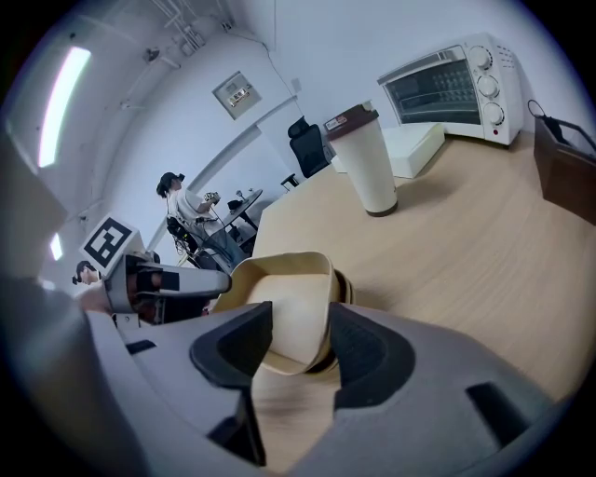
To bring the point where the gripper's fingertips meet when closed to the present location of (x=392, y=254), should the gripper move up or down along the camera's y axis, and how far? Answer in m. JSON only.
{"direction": "up", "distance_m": 0.022}

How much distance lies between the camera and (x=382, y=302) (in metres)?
0.149

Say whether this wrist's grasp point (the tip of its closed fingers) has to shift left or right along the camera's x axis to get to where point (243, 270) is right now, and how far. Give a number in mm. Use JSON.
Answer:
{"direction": "left", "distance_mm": 72}

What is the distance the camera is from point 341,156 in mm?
203

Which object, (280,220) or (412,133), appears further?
(280,220)

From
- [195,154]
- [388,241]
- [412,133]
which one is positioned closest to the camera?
[388,241]

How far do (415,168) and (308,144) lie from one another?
5.152ft

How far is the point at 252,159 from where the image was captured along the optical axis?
6.128 feet

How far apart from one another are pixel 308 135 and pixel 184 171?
190.9 cm

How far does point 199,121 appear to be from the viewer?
1.408 m

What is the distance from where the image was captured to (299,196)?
23.25 inches

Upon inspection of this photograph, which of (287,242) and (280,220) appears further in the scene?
(280,220)

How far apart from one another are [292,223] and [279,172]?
1.815m

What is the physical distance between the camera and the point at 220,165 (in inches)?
72.10

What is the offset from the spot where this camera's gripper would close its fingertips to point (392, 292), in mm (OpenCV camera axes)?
(125, 21, 43)

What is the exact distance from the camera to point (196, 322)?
0.199ft

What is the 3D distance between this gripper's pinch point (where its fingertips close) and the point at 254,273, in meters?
0.106

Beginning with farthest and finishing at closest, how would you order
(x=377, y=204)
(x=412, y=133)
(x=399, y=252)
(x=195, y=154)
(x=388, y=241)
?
(x=195, y=154)
(x=412, y=133)
(x=377, y=204)
(x=388, y=241)
(x=399, y=252)

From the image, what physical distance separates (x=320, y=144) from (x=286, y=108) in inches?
32.42

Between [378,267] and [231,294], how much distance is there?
0.693ft

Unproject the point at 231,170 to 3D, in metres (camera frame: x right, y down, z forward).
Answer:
(-1.017, -0.946, 1.898)

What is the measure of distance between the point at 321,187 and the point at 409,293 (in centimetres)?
45.2

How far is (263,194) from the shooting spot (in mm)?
2139

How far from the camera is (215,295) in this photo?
13.1 centimetres

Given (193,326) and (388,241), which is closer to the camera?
(193,326)

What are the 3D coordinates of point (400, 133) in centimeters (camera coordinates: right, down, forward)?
(29.9, -29.3, 30.4)

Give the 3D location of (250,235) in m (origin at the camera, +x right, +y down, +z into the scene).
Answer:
(-0.871, 0.032, 2.480)
